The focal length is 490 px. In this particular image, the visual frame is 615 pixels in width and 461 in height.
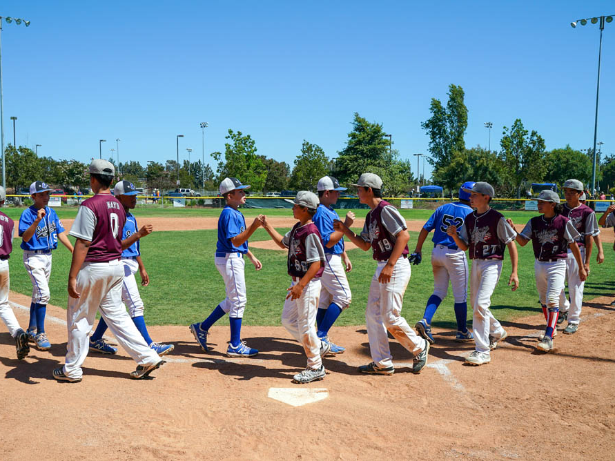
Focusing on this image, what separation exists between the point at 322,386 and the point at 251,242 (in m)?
13.6

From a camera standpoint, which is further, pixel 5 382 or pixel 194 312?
pixel 194 312

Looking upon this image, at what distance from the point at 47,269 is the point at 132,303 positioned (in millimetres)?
1428

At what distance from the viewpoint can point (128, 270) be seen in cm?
565

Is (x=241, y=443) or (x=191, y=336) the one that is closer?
(x=241, y=443)

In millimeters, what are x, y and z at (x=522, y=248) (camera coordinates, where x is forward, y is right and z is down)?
(17769, 7604, 625)

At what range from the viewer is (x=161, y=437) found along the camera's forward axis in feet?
12.1

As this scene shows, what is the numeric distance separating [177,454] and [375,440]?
148 centimetres

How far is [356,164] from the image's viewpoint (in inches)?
2296

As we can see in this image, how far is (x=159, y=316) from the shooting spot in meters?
7.73

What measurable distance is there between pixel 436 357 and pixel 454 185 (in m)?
54.7

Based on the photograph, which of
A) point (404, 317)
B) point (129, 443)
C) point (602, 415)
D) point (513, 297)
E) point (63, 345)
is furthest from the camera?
point (513, 297)

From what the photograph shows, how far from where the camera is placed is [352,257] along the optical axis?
588 inches

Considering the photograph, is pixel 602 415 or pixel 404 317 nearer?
pixel 602 415

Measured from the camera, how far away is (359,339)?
267 inches

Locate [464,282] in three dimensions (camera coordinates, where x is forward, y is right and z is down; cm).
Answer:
(657, 206, 69)

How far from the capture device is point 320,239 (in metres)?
4.87

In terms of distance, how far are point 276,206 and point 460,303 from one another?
43.5 metres

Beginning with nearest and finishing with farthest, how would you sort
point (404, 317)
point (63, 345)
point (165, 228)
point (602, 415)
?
point (602, 415)
point (63, 345)
point (404, 317)
point (165, 228)

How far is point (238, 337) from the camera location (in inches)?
230

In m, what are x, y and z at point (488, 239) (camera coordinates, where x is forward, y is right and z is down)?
(5.71, 2.06, 0.11)

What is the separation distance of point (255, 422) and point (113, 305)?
6.09 feet

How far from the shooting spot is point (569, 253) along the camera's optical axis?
7.76 meters
